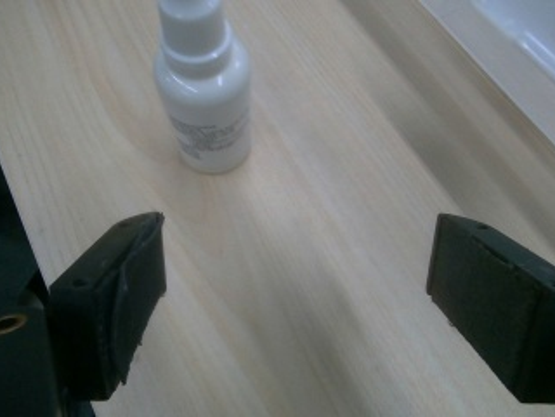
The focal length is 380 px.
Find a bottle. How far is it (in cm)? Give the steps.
Pixel: (203, 92)
Opposite edges: (156, 86), (248, 86)
Size in the image = 248 - 156 = 92 px
Actual size ≈ 2.8 cm
Depth = focal length * actual size / size in the image = 380 * 2.8 / 92 = 11.6 cm
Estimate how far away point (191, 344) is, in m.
0.137
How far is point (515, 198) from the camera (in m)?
0.158
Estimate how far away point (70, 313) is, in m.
0.062
